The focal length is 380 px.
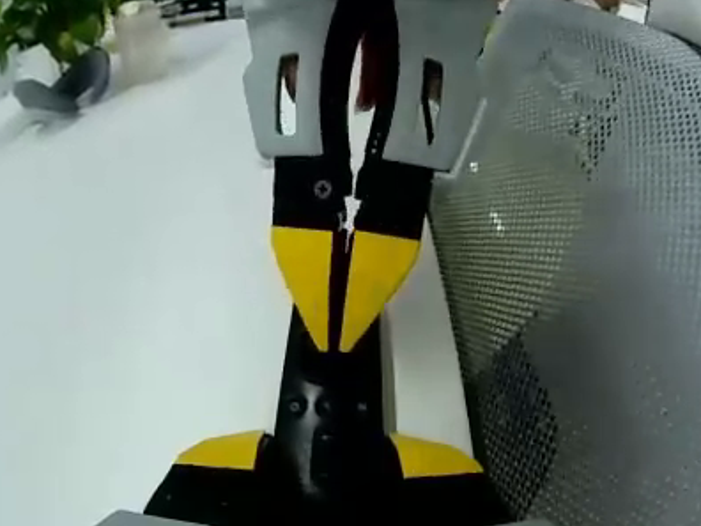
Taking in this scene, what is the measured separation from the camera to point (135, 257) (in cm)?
20.0

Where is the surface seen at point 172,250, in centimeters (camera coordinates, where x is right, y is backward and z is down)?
(-10.6, -20.6, -0.7)

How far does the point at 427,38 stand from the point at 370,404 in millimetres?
123

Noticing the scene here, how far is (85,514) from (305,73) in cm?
18.3

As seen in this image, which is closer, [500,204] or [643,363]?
[643,363]

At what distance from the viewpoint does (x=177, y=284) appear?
0.611 feet

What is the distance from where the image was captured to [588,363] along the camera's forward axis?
14.3 centimetres

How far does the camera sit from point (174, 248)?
20.7 centimetres

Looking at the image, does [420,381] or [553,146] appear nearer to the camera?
[420,381]

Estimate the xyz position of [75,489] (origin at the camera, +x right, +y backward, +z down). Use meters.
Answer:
(-0.108, -0.099, 0.093)

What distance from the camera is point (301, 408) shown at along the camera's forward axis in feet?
0.391

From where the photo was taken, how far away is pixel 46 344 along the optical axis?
0.484 feet

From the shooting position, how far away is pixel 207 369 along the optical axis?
0.495 ft

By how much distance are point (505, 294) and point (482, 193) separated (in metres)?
0.069

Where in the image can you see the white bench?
(11, 324)

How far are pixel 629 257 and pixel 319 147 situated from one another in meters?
0.140

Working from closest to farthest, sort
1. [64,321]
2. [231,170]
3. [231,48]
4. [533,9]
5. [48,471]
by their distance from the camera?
[48,471], [64,321], [533,9], [231,170], [231,48]

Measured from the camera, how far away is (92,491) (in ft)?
0.332

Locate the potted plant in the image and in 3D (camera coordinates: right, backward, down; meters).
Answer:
(57, 6), at (-0.439, -0.330, -0.383)
